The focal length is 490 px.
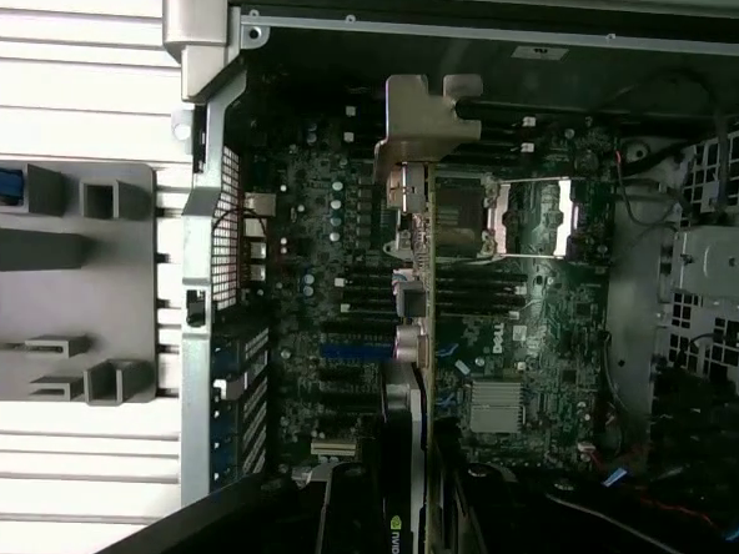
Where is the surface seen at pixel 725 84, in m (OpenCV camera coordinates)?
(0.236, -0.128, 0.320)

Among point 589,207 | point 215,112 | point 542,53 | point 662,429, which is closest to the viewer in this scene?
point 215,112

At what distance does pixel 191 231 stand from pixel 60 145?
251mm

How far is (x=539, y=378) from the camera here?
0.420 m

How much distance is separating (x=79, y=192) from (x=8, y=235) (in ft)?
0.321

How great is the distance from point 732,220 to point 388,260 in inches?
10.30

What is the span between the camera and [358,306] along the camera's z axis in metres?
0.410

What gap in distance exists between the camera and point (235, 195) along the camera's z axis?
36.8 centimetres

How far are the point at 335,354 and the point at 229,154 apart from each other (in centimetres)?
18.0

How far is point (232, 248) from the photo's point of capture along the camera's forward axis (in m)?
0.361

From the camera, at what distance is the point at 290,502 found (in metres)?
0.097

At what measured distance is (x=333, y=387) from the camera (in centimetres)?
41.8

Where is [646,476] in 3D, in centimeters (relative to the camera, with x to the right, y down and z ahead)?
(20.3, 14.6, 34.9)

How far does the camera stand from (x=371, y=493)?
0.332 feet

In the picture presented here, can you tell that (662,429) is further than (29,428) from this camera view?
No

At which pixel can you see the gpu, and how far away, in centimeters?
(413,345), 15.9 centimeters

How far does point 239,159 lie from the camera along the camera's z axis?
37.1 centimetres

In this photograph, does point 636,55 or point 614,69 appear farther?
point 614,69
